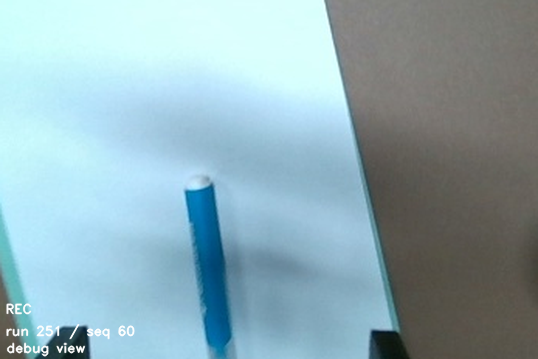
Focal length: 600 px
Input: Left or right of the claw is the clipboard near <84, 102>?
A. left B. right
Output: A
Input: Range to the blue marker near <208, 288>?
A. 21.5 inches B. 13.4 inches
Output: B
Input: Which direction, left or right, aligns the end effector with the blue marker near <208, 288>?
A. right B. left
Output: B
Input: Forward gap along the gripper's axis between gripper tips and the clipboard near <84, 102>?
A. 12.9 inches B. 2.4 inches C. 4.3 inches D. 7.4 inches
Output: D
